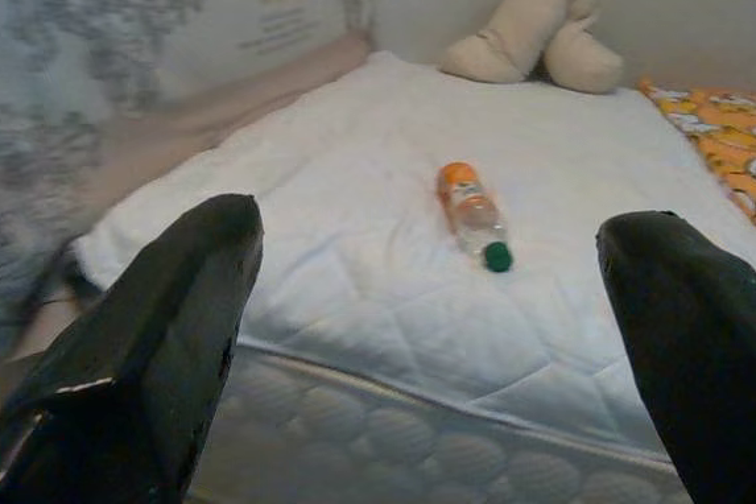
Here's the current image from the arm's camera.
gripper aperture needed for the bottle, in centimetres?
5.6cm
The pillow at pixel <746, 133> and the white sheet: which of them is farther from the lens?
the pillow
So how far away from us is the bottle in this picture, in centimetres?
62.6cm
